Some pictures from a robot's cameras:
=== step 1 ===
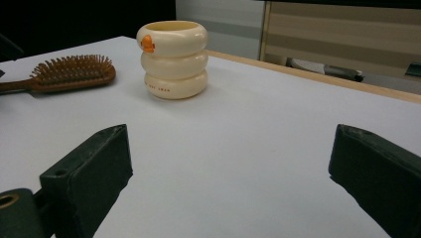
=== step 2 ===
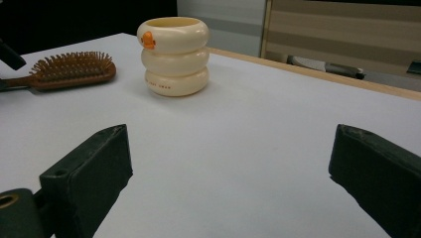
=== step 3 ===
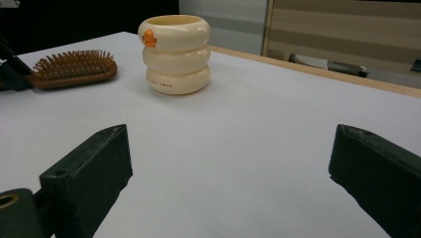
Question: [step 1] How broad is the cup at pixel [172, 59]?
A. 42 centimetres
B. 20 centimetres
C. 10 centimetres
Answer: C.

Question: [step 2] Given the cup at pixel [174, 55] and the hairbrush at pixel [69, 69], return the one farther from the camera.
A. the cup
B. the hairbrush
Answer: B.

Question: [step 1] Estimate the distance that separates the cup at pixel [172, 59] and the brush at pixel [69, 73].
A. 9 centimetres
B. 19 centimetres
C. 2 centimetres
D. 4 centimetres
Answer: B.

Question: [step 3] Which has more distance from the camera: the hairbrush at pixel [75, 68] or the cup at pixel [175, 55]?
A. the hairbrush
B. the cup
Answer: A.

